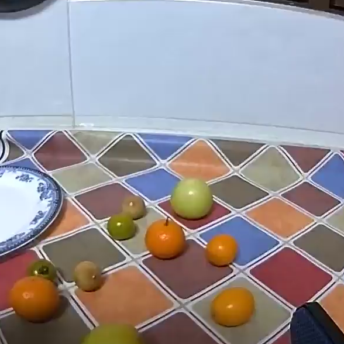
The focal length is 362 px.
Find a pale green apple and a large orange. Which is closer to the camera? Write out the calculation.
Pale green apple: at (191, 198), depth ≈ 41.4 cm
Large orange: at (35, 298), depth ≈ 28.4 cm
Compare the depths: 28.4 < 41.4
Answer: large orange
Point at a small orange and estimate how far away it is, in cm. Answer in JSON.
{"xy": [232, 306], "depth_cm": 28.5}
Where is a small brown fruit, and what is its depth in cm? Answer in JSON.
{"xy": [88, 275], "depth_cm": 32.3}
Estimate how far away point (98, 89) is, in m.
0.543
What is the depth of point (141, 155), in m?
0.549
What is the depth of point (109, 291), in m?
0.332
